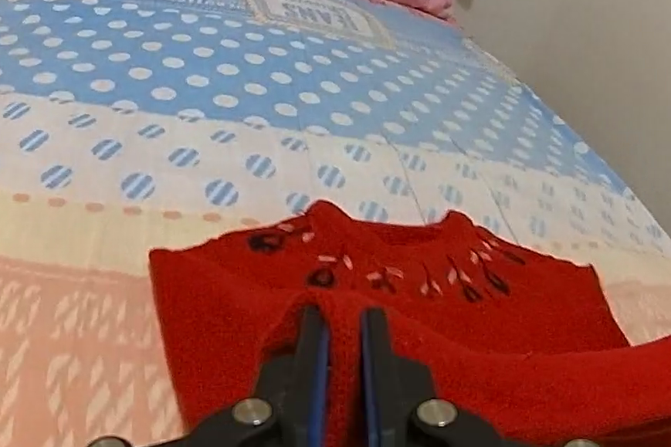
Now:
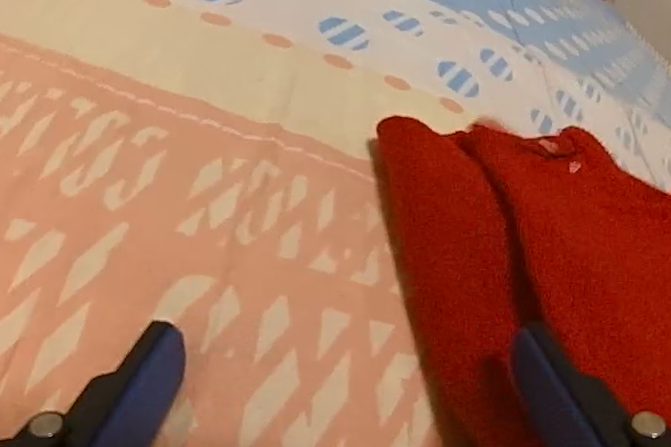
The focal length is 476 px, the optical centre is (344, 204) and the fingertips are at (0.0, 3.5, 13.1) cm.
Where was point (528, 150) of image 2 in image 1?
[266, 238]
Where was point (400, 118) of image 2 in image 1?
[158, 250]
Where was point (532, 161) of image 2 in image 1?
[269, 246]
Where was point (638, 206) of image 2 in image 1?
[384, 249]
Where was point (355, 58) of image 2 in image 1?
[144, 204]
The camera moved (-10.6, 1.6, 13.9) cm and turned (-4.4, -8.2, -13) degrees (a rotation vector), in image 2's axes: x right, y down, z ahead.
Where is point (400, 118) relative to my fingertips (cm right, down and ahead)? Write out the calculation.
Match in image 1: (158, 250)
Lens distortion: too large to triangulate
Depth ≈ 18.7 cm
Right of the camera = (x - centre x) · depth / focal length = (400 - 344) · 18.7 / 476 = 2.2 cm
Down from the camera = (y - centre y) · depth / focal length = (118 - 204) · 18.7 / 476 = -3.4 cm
From the fingertips = (right, down, depth) - fingertips = (2.2, -3.4, 18.7) - (0.0, 3.5, 13.1) = (2.2, -6.9, 5.6) cm
Between the fingers? no
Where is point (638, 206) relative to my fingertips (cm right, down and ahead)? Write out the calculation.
Match in image 1: (384, 249)
Lens distortion: too large to triangulate
Depth ≈ 23.7 cm
Right of the camera ≈ 17.0 cm
Down from the camera ≈ 0.1 cm
From the fingertips = (right, down, depth) - fingertips = (17.0, 0.1, 23.7) - (0.0, 3.5, 13.1) = (17.0, -3.4, 10.6) cm
Between the fingers? no
